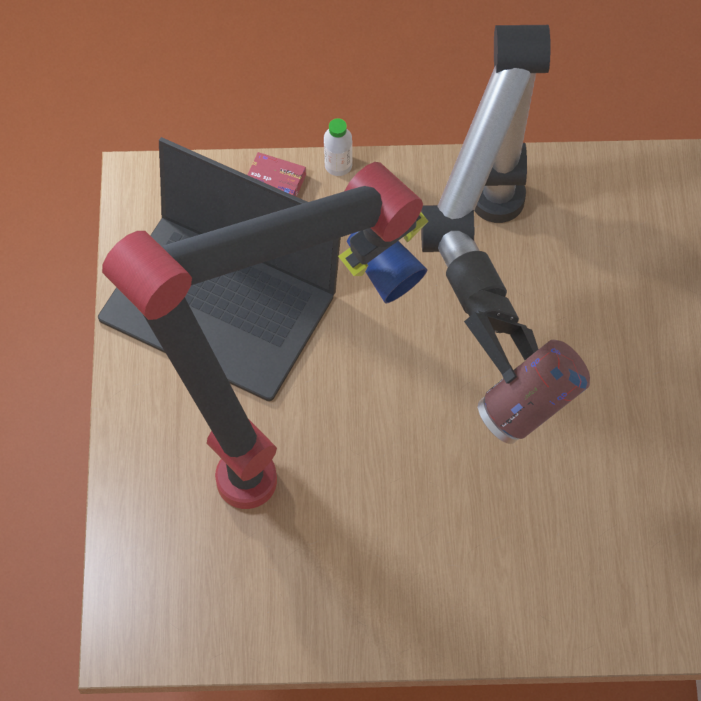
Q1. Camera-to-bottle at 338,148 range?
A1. Approximately 3.13 m

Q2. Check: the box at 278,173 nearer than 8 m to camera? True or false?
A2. True

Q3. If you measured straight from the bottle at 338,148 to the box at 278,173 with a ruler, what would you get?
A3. Approximately 0.12 m

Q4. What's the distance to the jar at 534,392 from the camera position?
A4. Approximately 2.60 m

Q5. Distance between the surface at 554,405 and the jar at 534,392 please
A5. Approximately 0.04 m

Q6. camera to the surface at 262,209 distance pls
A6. Approximately 3.00 m

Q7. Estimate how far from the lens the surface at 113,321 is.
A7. Approximately 3.07 m

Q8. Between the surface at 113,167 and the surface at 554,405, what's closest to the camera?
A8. The surface at 554,405

